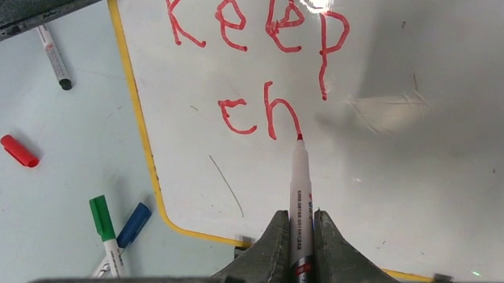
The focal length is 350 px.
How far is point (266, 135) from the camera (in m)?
0.227
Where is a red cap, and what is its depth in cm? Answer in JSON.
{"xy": [20, 150], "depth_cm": 34.0}
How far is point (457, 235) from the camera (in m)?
0.242
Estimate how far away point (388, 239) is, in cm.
25.5
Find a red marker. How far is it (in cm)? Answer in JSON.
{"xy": [300, 185], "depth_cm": 15.2}
